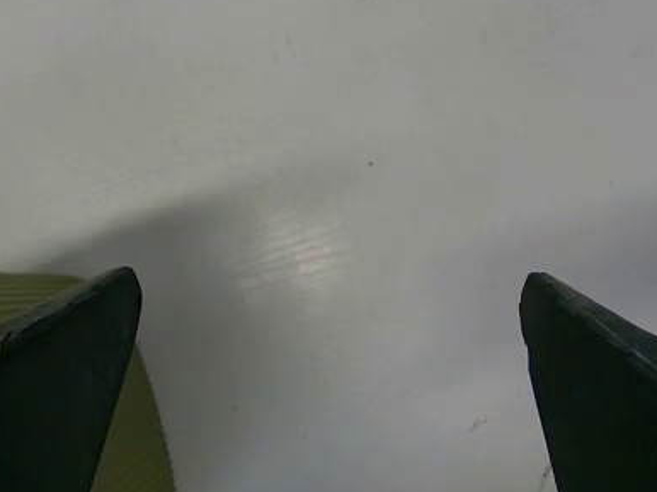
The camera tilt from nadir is 10°.
